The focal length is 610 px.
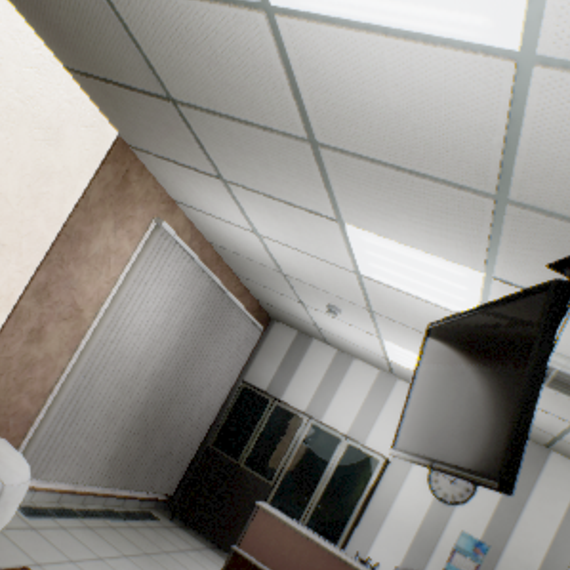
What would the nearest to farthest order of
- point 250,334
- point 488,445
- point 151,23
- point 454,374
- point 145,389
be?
1. point 488,445
2. point 151,23
3. point 454,374
4. point 145,389
5. point 250,334

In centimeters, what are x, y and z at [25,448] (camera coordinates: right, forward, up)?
(-240, 528, -152)

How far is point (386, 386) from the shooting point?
890cm

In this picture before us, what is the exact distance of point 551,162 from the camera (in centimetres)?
265

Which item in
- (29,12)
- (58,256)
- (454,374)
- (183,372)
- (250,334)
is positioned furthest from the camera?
(250,334)

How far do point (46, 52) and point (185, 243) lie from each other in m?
2.82

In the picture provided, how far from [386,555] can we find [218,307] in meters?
3.90

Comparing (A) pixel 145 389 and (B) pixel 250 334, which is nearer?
(A) pixel 145 389

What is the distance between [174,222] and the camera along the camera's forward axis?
6.16 meters

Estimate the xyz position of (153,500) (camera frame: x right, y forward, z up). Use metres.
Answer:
(-1.89, 8.37, -3.06)

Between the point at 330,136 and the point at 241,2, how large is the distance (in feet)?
2.96

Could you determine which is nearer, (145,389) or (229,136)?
(229,136)

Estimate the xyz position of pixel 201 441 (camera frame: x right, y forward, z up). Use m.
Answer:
(-1.25, 8.66, -2.26)

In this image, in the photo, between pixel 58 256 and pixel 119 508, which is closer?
pixel 58 256

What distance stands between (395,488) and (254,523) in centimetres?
357

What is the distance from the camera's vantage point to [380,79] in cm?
264

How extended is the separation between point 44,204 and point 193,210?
1.75m

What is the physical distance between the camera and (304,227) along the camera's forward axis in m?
4.84

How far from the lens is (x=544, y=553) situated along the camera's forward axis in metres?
7.82

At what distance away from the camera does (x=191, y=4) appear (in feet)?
8.99

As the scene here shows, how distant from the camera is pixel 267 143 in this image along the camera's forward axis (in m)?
3.73

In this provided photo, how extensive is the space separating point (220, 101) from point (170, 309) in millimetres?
3361

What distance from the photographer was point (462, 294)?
454 cm
